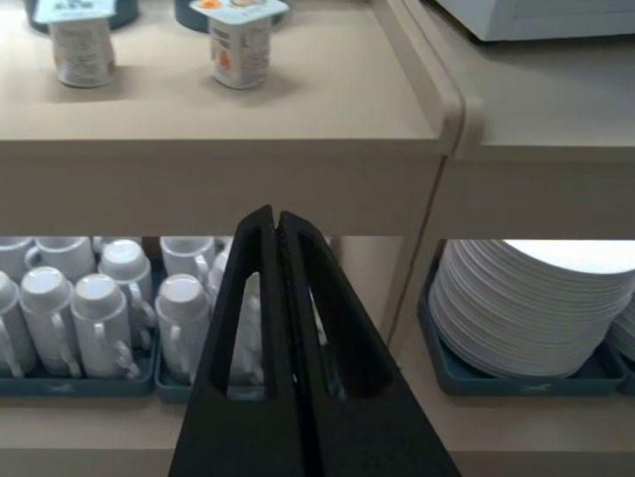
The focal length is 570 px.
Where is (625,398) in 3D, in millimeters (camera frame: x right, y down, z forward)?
(453, 239, 925)

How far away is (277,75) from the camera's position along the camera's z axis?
513mm

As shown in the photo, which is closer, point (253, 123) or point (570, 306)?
point (253, 123)

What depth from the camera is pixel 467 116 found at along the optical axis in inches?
17.31

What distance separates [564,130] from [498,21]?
133 mm

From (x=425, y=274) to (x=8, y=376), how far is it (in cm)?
61.5

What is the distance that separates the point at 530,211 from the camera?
20.18 inches

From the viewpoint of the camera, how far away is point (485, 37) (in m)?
0.559

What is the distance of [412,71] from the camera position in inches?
20.01

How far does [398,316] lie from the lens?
1.979 ft

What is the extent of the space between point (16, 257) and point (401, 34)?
1.896 feet

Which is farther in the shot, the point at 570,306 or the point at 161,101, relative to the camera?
the point at 570,306

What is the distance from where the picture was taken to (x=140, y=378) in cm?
79.4

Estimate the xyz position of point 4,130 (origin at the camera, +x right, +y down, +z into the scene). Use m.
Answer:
(-0.241, -0.084, 0.409)

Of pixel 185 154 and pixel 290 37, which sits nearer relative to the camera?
pixel 185 154

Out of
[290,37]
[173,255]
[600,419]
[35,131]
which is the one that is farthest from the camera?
[600,419]

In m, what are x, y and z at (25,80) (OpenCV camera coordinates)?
(-0.257, -0.140, 0.471)

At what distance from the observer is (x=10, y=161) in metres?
0.413

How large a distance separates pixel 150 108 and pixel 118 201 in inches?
3.18

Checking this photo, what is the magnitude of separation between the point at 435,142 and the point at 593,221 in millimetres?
176

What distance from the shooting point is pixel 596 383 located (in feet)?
2.934

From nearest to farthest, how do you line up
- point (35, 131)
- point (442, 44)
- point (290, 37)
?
point (35, 131) < point (442, 44) < point (290, 37)

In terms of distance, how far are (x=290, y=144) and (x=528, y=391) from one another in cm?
63.4
